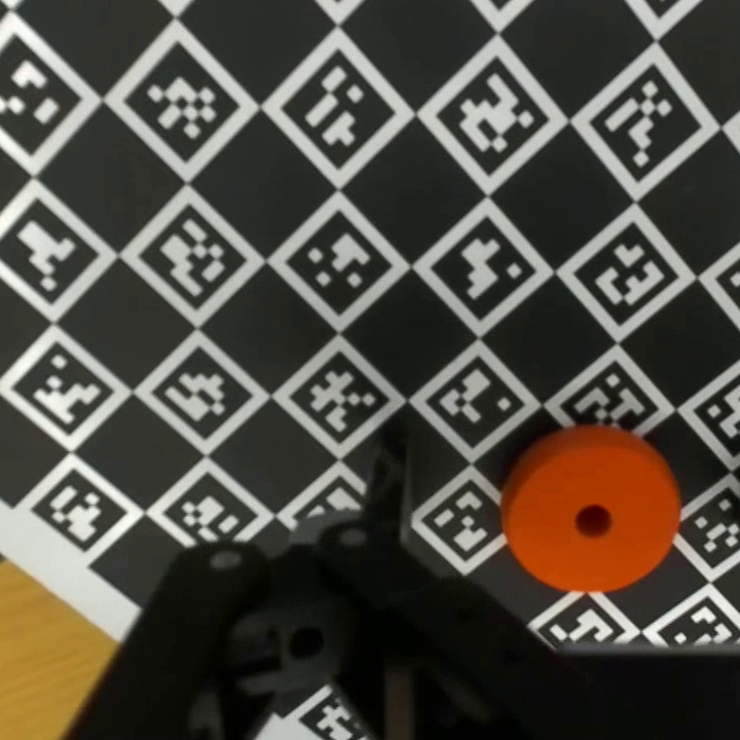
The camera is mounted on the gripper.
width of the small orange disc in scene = 4 cm
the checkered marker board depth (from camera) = 15 cm
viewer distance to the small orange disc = 15 cm
